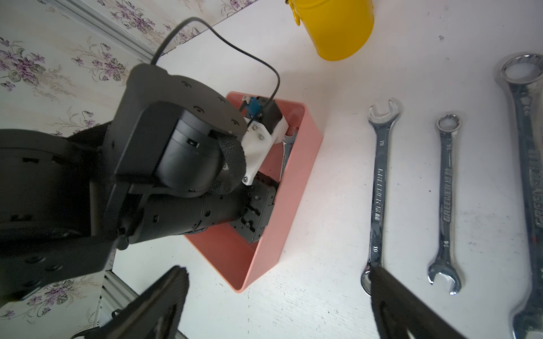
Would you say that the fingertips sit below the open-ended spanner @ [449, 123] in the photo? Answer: yes
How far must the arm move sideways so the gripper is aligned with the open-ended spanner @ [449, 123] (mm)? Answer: right by 203 mm
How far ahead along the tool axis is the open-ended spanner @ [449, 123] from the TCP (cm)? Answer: 15.7 cm
